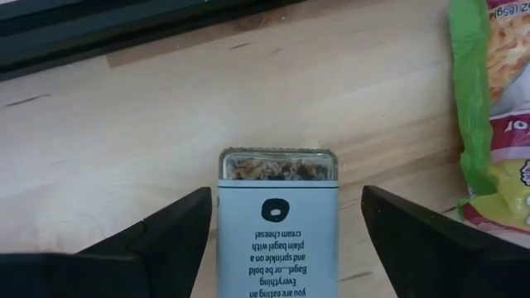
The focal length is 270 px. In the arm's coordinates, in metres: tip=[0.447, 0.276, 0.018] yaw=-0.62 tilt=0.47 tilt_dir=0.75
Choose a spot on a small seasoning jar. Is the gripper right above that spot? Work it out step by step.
Small seasoning jar: at (277, 223)
Where the gripper would land: (291, 198)
Error right in the picture ≈ -0.009 m
Error up in the picture ≈ -0.006 m
Picture right, in the arm's axes = (cos(yaw), sin(yaw)) = (cos(-0.62), sin(-0.62)) = (0.814, -0.581)
Picture up, in the arm's axes = (-sin(yaw), cos(yaw)) = (0.581, 0.814)
Move = error right × picture right + error up × picture up = -0.009 × (0.814, -0.581) + (-0.006) × (0.581, 0.814) = (-0.011, 0.000) m
New position = tip + move = (0.447, 0.276) + (-0.011, 0.000) = (0.436, 0.276) m
Length of the move = √((-0.011)² + 0.000²) = 0.011 m
Lined up (within 0.02 m)? 0.011 < 0.02, so yes
